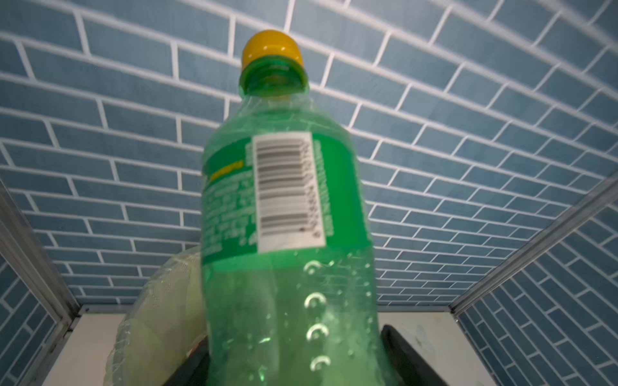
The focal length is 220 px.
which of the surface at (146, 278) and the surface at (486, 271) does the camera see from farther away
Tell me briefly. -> Looks like the surface at (486, 271).
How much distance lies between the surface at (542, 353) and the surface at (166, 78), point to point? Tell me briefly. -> Best guess: 1078 mm.
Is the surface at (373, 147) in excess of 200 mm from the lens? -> Yes.
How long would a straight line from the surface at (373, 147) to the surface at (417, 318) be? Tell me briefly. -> It comes to 640 mm.
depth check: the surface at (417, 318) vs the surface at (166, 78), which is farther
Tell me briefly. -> The surface at (417, 318) is the farther one.
